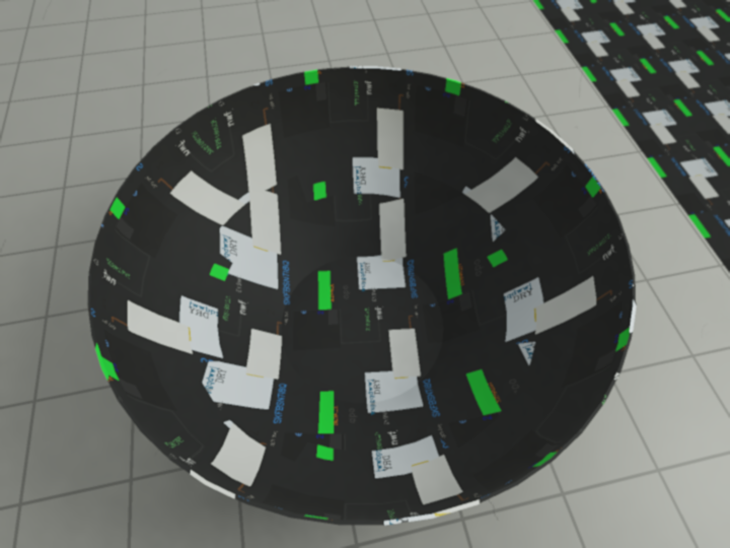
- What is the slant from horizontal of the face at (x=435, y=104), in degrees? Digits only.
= 71
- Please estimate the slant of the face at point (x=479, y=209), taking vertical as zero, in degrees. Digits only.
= 42
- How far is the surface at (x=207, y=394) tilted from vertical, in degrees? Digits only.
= 38
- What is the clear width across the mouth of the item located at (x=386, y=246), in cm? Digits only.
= 22.7
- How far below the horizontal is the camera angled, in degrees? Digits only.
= 58
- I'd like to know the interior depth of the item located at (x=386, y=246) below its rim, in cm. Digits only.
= 9.0
